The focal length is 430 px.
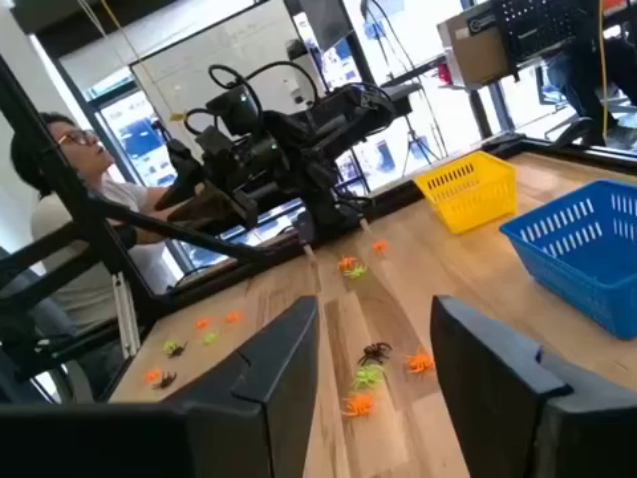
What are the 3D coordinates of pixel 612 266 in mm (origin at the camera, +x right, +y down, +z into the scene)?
(261, 24, 368)

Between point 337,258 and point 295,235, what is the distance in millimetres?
160

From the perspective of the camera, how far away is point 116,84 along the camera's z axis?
306.5 cm

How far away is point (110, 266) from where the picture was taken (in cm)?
75.5

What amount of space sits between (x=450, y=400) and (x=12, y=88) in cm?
78.9

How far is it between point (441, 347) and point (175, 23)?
10.476ft

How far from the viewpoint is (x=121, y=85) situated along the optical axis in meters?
3.083

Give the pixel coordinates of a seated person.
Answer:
[56, 218]

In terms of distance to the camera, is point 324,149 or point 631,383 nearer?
point 631,383

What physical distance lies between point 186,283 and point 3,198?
2598 millimetres

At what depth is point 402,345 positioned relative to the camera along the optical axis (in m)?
0.409

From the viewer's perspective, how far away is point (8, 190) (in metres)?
2.829

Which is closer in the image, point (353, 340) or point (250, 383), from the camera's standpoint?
point (250, 383)

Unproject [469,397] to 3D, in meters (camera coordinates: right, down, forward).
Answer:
(0.029, 0.030, 0.081)

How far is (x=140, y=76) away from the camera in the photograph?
9.450ft

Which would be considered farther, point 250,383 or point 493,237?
point 493,237

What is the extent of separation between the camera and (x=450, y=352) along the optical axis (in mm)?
90

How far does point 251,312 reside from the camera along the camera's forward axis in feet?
2.100
